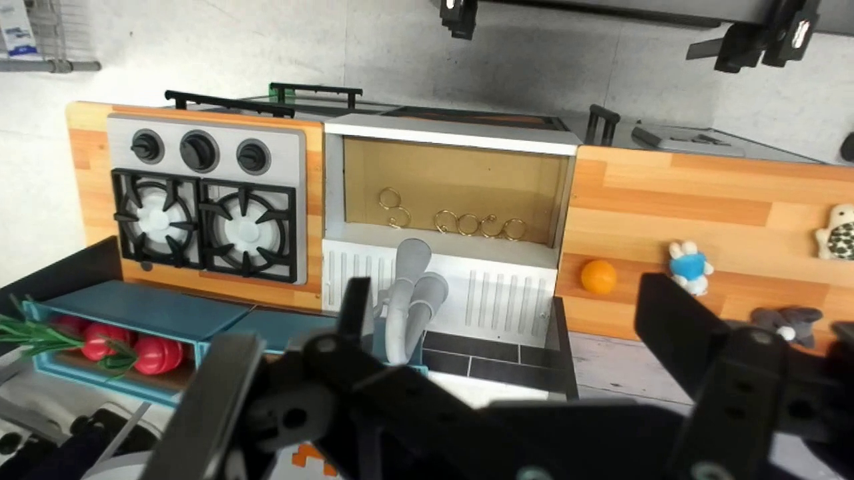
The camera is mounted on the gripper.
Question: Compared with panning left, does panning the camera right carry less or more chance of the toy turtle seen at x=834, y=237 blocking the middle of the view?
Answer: More.

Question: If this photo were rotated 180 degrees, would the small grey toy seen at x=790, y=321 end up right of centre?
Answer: No.

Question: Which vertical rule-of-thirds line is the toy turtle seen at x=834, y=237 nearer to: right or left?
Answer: Right.

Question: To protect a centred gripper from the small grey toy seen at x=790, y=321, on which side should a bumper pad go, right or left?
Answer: Right.

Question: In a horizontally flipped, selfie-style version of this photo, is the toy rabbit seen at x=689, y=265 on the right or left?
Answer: Left.

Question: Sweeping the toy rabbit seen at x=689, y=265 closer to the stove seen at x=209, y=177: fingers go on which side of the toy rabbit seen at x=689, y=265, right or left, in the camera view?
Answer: Right.

